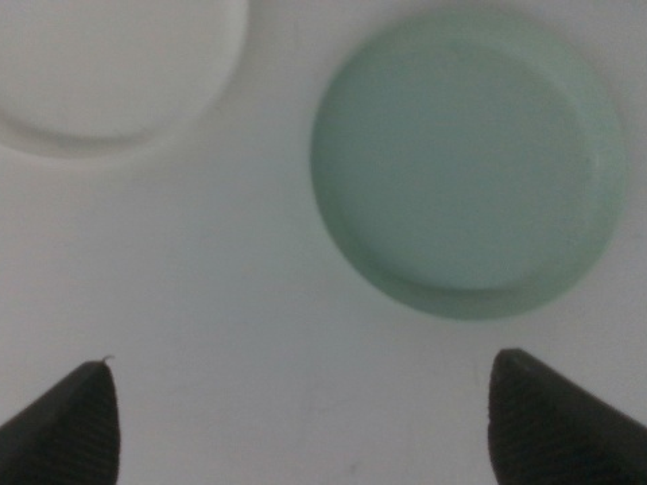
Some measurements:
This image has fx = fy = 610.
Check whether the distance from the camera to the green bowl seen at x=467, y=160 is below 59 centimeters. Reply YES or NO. YES
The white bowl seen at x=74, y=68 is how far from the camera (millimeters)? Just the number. 346
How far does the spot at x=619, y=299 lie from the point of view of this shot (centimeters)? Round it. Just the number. 38
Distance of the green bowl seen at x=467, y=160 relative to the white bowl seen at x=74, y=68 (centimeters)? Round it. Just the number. 24
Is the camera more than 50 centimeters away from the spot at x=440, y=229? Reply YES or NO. NO
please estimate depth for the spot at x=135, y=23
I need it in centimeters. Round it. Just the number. 36
